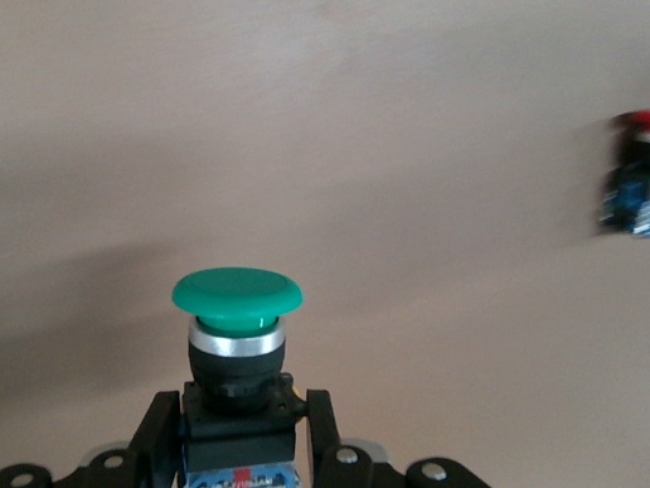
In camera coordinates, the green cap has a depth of 13 centimetres.
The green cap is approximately 4 centimetres in width.
